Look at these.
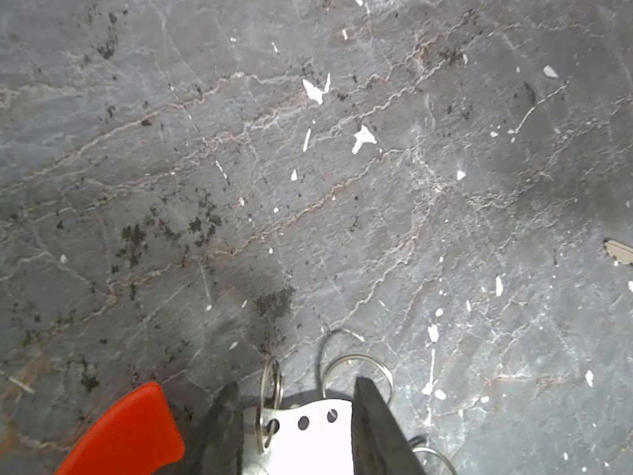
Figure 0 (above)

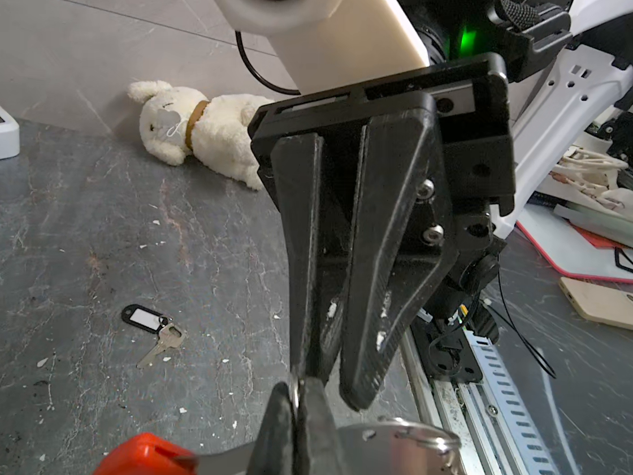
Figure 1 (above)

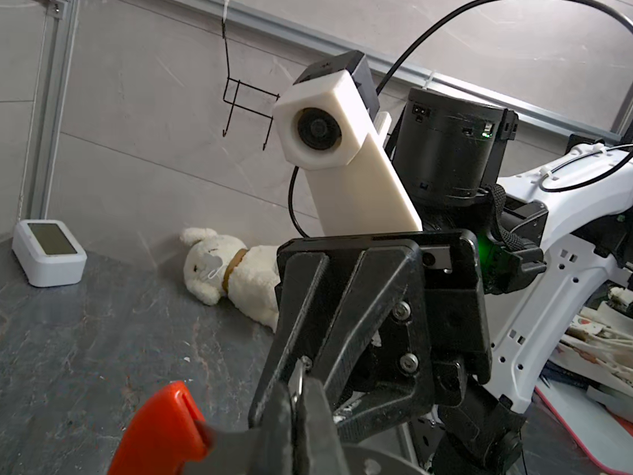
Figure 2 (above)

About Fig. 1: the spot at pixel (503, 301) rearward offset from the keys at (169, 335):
19.9 centimeters
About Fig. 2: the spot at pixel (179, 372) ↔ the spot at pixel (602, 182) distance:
54.5 centimeters
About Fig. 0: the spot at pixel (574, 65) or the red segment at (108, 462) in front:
the red segment at (108, 462)
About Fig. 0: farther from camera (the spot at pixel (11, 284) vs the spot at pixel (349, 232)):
the spot at pixel (349, 232)
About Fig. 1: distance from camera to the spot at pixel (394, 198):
11.3 centimeters
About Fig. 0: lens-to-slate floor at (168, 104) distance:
11.3 centimeters
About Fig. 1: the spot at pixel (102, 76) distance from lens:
60.7 centimeters
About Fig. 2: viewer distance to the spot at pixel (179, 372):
53.7 centimeters
